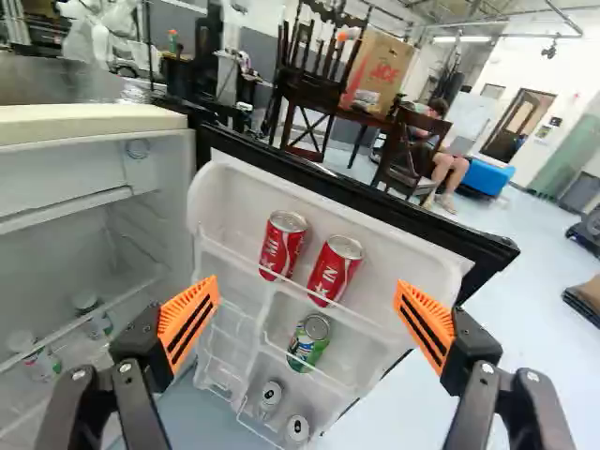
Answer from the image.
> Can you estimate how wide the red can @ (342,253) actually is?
About 5.1 centimetres
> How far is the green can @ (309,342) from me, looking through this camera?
About 37.8 centimetres
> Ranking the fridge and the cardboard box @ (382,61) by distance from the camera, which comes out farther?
The cardboard box
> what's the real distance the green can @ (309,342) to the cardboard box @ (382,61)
About 250.4 centimetres
